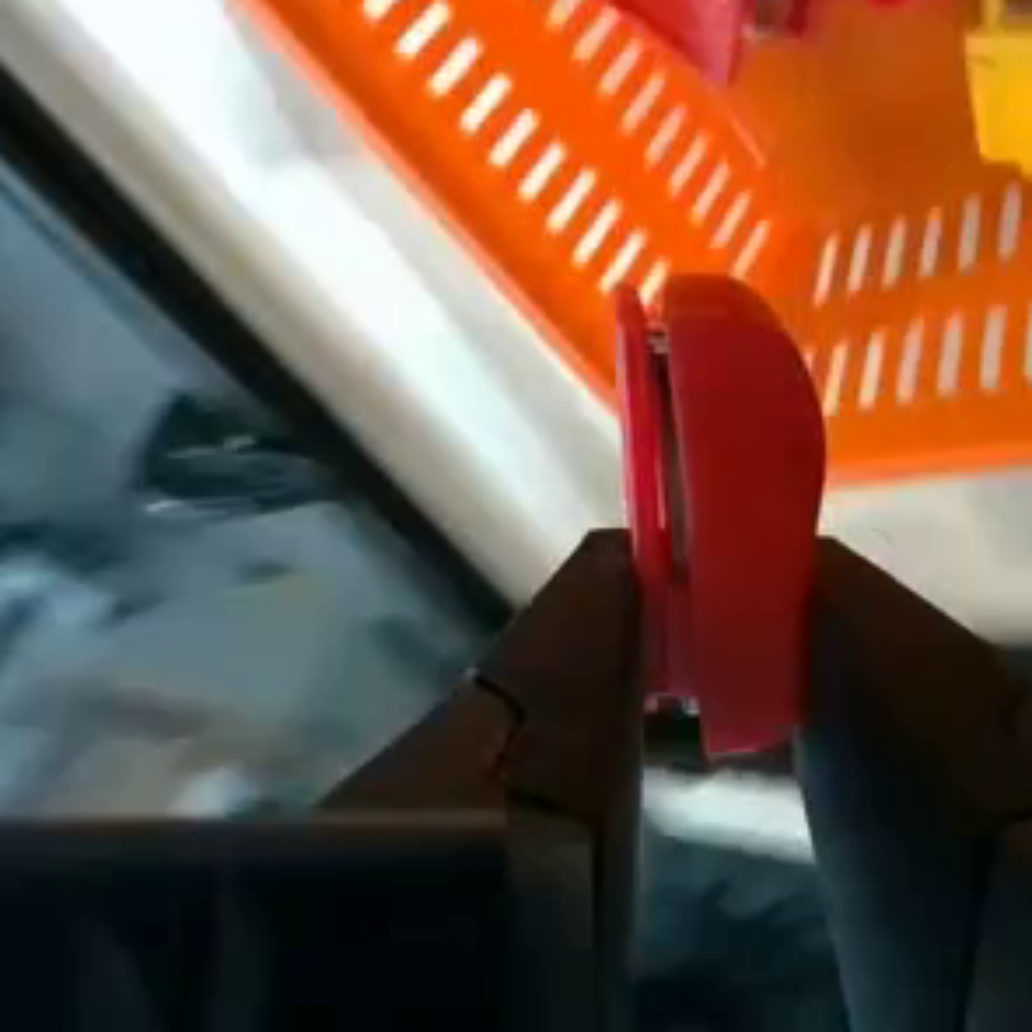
Prompt: need width of the red stapler
Response: 0.6 in

Prompt: Where along the depth axis is the red stapler, counting from the camera?
Response: 3.5 in

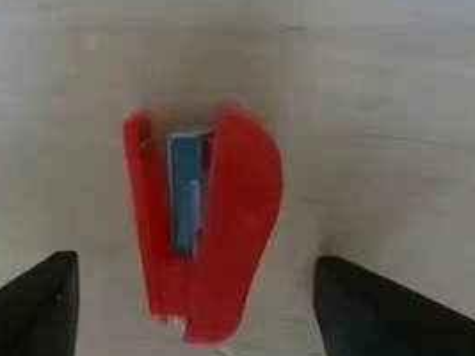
Prompt: need width of the stapler
Response: 0.9 in

Prompt: Where along the depth axis is the stapler, counting from the camera?
Response: 3.7 in

